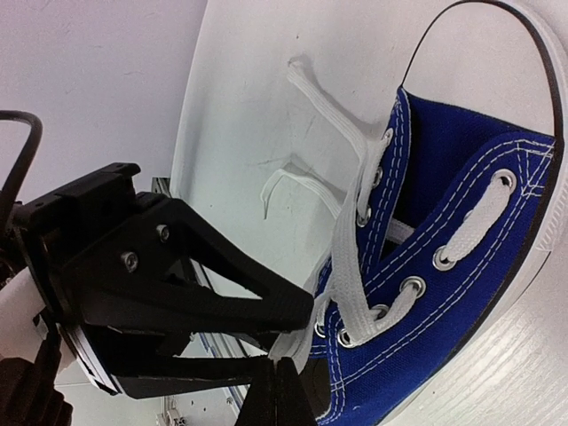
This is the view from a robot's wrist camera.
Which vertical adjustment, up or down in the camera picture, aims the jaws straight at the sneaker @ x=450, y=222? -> Up.
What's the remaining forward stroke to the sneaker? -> About 1.9 centimeters.
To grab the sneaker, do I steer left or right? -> Right.
